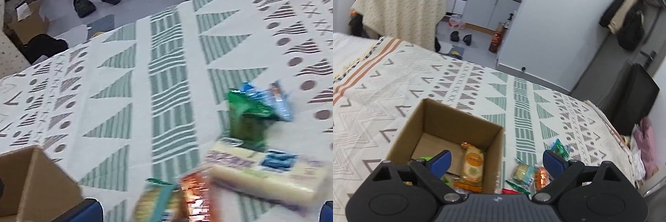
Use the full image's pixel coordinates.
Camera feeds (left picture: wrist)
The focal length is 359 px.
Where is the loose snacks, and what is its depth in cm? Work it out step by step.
Pixel: (195, 204)
Edges: (184, 208), (214, 199)
Size in pixels = √((214 - 184)² + (208 - 199)²) = 31 px
Actual size ≈ 2.7 cm
Distance = focal length × actual size / size in pixels = 359 × 2.7 / 31 = 31.3 cm
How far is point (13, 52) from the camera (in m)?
0.94
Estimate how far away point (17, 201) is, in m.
0.35
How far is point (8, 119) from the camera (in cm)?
57.9
